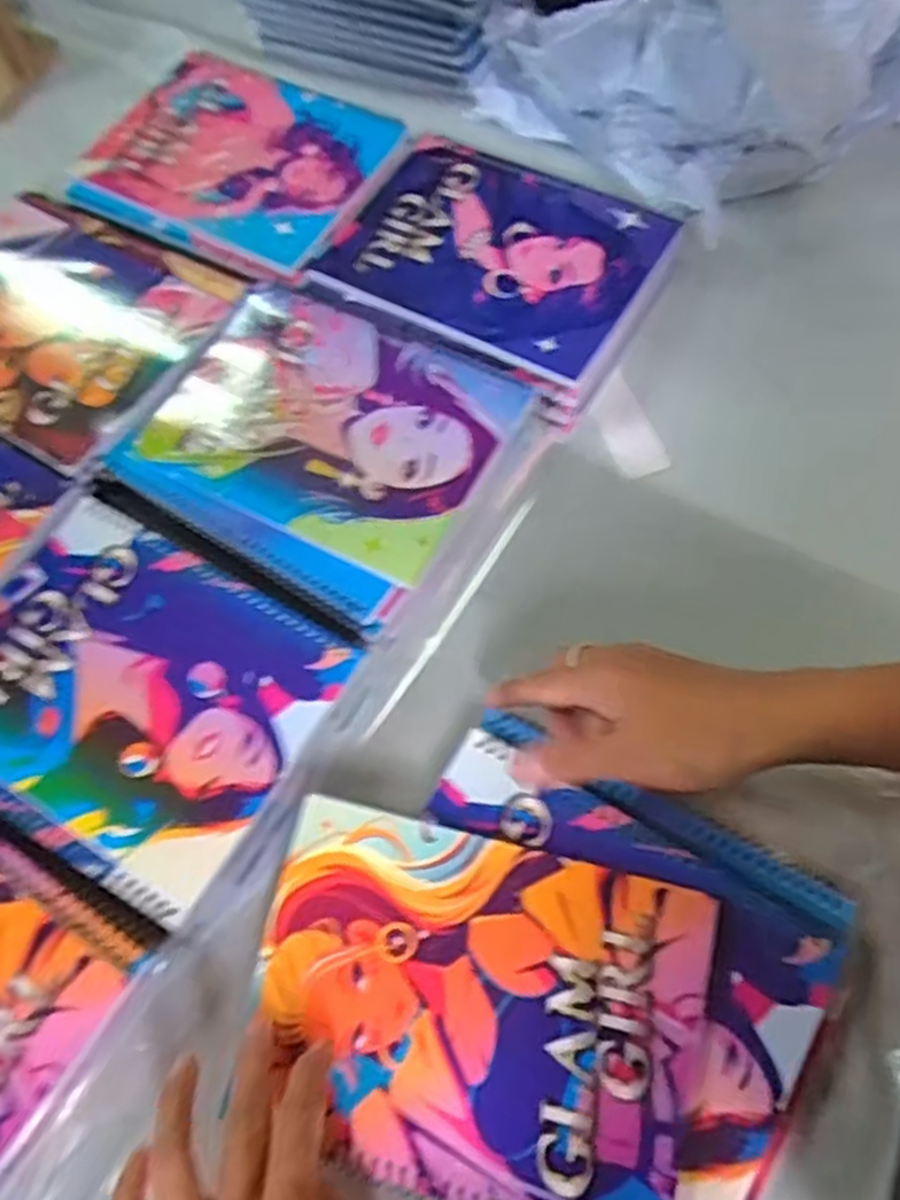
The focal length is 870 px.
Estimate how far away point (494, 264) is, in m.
0.552
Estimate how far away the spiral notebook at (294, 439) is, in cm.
50.7
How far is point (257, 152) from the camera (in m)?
0.605
